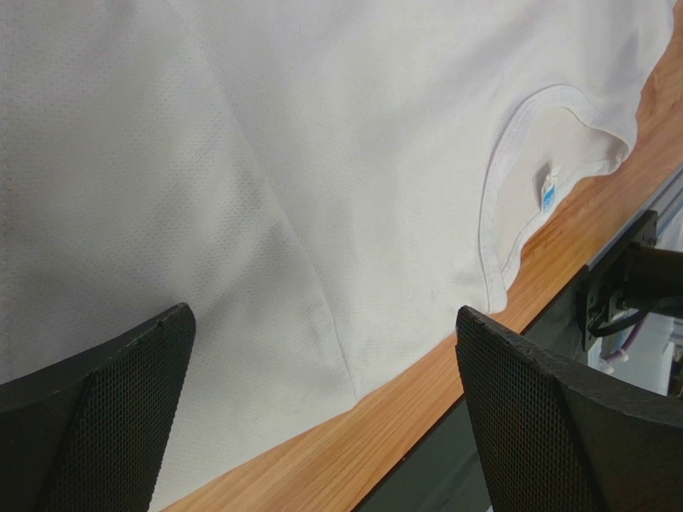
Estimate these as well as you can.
Sideways move to line up with the fabric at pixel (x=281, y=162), please.
15 millimetres left
How far does the arm still need to advance before the fingertips are even with the fabric?
51 millimetres
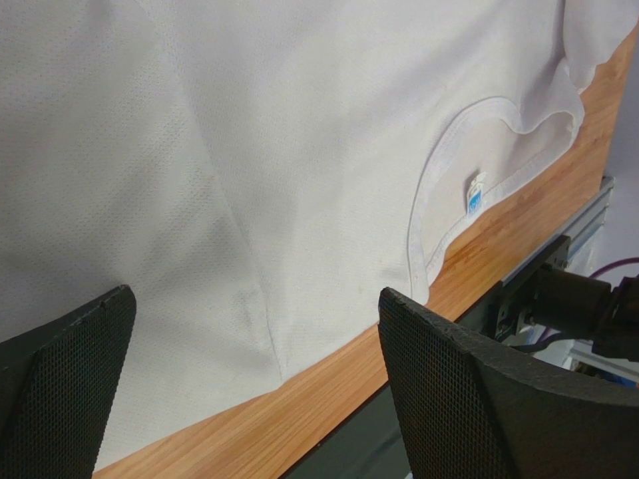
Sideways move to line up with the fabric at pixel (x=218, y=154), please.
14 millimetres left
How far does the arm still need to advance before the fingertips are even with the fabric?
49 millimetres
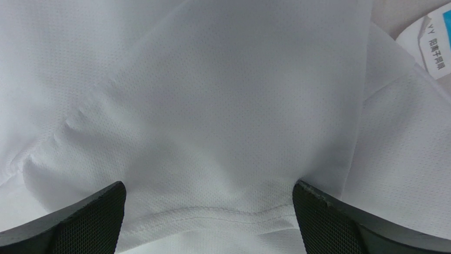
Sideways move to line up with the label, please.
89 millimetres right
How far does the arm still need to advance before the fingertips are even with the white cloth at pixel (x=205, y=99)?
24 millimetres
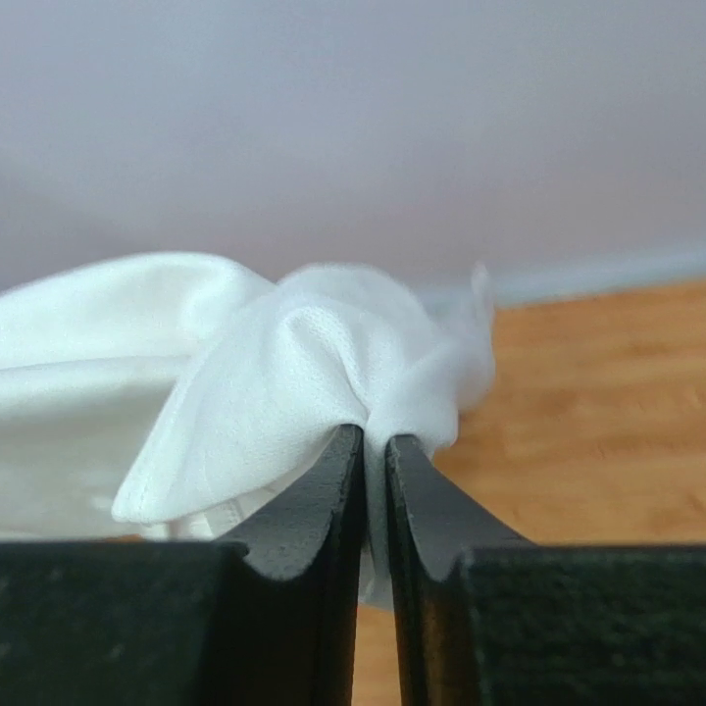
Sideways move to line up with the white cloth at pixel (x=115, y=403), please.
97 millimetres left
How far does the arm still need to advance before the fingertips are even with the white cloth?
51 millimetres
